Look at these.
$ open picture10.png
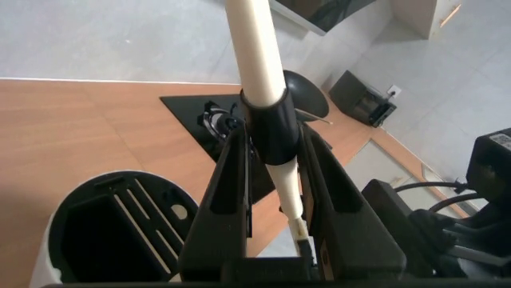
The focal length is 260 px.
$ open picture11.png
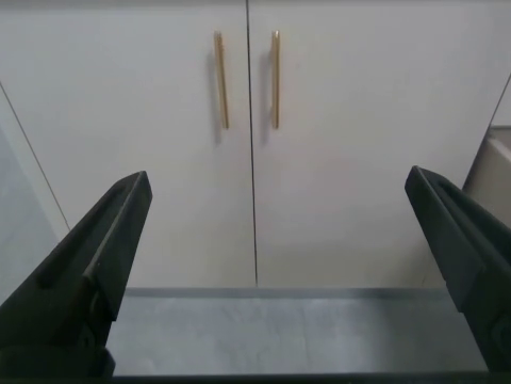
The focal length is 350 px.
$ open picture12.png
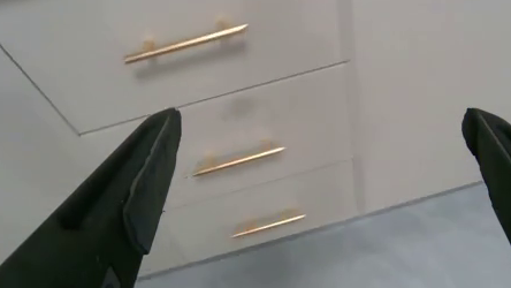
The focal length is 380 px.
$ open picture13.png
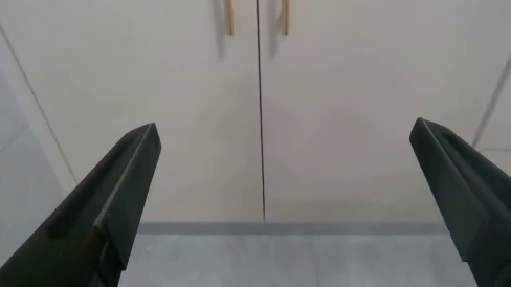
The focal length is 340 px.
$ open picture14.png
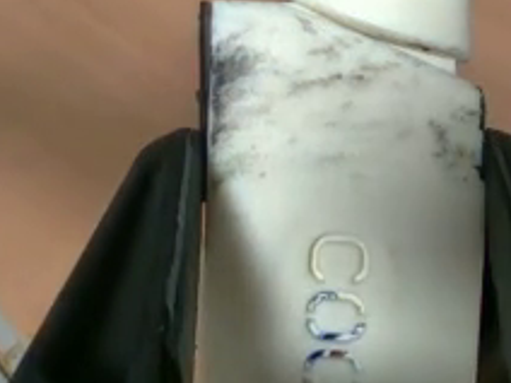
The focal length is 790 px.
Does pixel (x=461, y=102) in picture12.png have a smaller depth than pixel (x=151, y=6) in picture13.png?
Nope
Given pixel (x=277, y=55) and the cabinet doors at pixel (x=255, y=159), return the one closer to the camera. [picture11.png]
pixel (x=277, y=55)
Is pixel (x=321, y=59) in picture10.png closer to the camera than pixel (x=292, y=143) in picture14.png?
Nope
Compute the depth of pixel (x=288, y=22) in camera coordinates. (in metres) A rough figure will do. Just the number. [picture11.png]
0.5
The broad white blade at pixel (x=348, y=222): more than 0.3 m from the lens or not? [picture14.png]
Nope
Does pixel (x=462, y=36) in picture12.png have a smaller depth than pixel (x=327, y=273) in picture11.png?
Yep
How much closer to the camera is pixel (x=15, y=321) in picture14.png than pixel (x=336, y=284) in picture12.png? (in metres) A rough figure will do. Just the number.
0.4
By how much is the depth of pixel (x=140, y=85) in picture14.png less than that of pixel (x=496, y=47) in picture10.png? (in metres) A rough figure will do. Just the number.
0.7
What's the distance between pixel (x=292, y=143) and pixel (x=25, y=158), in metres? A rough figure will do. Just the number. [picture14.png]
0.5
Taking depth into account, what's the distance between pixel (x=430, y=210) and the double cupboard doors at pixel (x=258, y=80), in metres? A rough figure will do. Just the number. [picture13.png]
0.5
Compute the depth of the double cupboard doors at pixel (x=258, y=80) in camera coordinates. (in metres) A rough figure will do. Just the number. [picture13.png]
0.6
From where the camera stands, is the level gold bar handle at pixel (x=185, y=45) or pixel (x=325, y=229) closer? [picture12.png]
level gold bar handle at pixel (x=185, y=45)
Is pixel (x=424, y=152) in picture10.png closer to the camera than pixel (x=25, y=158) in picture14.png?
Nope
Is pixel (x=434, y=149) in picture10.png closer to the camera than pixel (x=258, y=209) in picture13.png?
Nope
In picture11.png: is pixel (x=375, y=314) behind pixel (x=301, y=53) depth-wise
Yep
